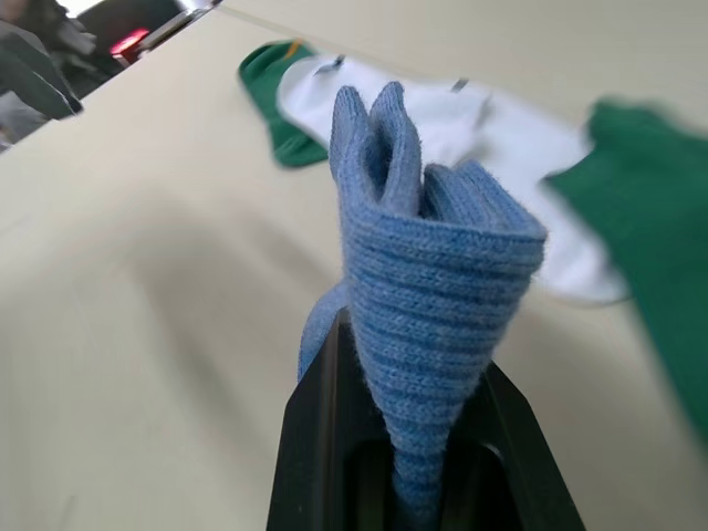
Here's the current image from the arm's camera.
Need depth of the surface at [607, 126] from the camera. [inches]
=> 8.7 inches.
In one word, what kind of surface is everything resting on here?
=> Table
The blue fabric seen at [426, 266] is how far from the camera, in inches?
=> 2.1 inches.
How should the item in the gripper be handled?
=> Keep a firm pinch on the soft knit so it doesn't slip, and avoid pulling hard enough to stretch it.
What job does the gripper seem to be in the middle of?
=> It seems to be picking up and moving pieces of soft clothing.
